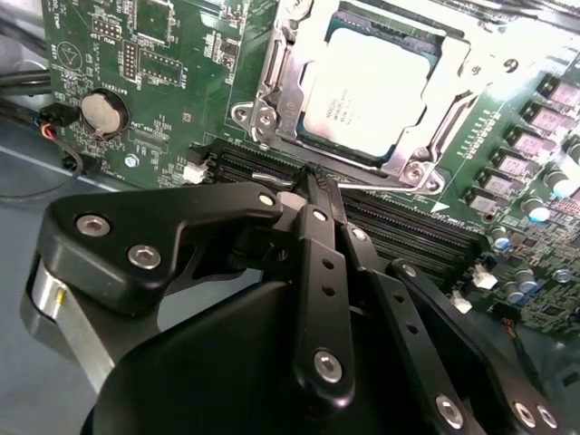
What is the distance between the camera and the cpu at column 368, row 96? 5.6 inches.
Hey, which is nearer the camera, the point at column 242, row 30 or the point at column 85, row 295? The point at column 85, row 295.
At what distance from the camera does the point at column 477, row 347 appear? 3.8 inches.
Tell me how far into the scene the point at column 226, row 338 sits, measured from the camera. 2.7 inches.
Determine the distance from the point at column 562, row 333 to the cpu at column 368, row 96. 7.1 inches.
